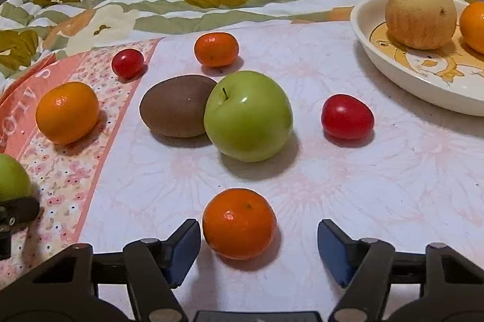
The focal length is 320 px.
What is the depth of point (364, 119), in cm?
19.3
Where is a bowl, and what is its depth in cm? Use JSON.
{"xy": [452, 77], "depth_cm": 22.9}
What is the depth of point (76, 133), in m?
0.23
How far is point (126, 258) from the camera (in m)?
0.09
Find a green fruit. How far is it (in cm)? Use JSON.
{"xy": [248, 111], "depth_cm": 17.2}
